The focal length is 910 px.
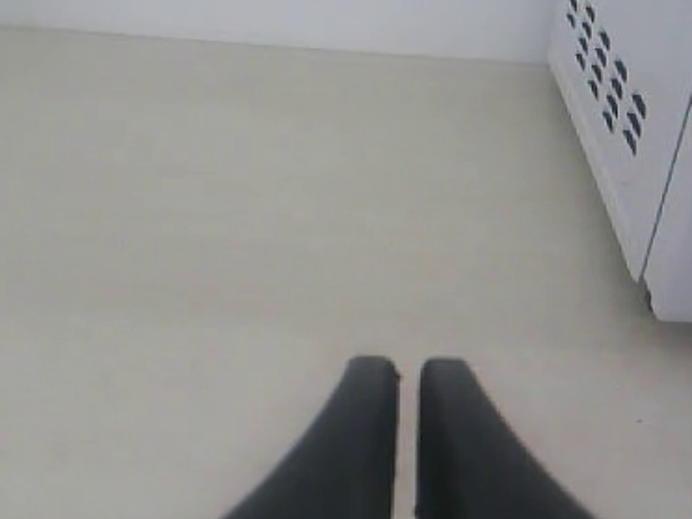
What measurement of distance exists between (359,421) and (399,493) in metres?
0.02

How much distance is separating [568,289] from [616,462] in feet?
0.36

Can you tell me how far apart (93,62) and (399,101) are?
0.21m

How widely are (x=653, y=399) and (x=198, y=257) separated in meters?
0.22

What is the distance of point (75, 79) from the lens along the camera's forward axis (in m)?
0.60

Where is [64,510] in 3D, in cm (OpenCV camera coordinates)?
(-9.6, 8.6, 33.3)

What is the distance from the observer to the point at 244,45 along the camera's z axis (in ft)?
2.16

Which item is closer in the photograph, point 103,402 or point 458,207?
point 103,402

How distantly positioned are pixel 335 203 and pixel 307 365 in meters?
0.13

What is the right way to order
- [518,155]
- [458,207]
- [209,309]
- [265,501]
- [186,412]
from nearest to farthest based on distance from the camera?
[265,501], [186,412], [209,309], [458,207], [518,155]

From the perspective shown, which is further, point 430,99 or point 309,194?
point 430,99

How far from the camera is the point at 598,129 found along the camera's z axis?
19.24 inches

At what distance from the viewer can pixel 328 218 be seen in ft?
1.59

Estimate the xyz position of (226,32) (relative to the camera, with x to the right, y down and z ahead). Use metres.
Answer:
(-0.085, -0.161, 0.651)

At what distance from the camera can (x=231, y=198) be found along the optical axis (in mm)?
497

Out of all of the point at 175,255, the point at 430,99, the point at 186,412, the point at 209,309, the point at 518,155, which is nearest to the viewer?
the point at 186,412

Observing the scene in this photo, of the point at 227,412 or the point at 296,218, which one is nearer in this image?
the point at 227,412

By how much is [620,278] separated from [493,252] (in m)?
0.06

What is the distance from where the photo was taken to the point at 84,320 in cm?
41.4

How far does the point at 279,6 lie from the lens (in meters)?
0.64

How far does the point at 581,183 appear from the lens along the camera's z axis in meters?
0.52

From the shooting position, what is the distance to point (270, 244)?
464mm

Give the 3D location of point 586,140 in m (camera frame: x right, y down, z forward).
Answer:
(0.137, -0.068, 0.510)
